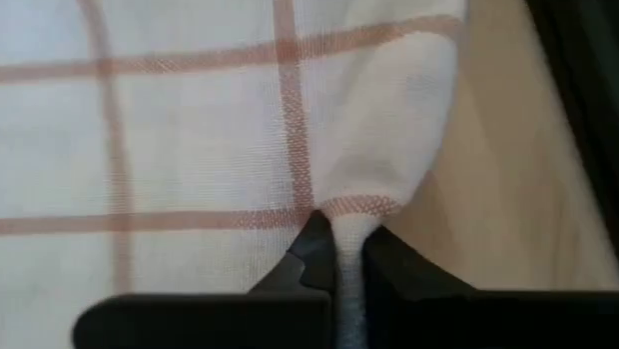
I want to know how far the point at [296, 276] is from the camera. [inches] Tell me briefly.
The point at [296, 276] sits 2.5 in from the camera.
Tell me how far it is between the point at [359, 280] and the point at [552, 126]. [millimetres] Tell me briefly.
Going straight from the point at [359, 280] to the point at [552, 126] covers 95 mm.
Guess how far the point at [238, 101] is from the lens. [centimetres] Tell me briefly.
The distance from the camera to the point at [238, 101] is 12.6 cm.
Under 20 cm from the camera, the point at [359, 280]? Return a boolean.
true
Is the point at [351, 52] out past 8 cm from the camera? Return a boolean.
true
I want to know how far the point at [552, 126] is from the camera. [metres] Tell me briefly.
The point at [552, 126] sits 0.117 m from the camera.
